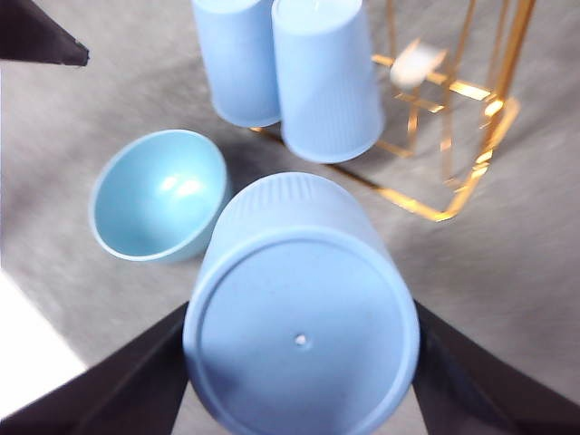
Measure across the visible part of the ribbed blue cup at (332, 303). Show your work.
Physical size ≈ 5.1 cm
Opposite edges: (189, 303), (412, 303)
Size in pixels = 412 − 189 = 223 px
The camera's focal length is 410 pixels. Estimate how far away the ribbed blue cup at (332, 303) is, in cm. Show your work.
Distance = focal length × physical size ÷ size in pixels = 410 × 5.1 ÷ 223 = 9.4 cm
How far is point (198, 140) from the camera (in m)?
0.350
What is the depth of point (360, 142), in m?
0.312
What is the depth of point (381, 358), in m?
0.095
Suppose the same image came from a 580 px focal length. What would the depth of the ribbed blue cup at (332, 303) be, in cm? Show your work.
Distance = focal length × physical size ÷ size in pixels = 580 × 5.1 ÷ 223 = 13.3 cm
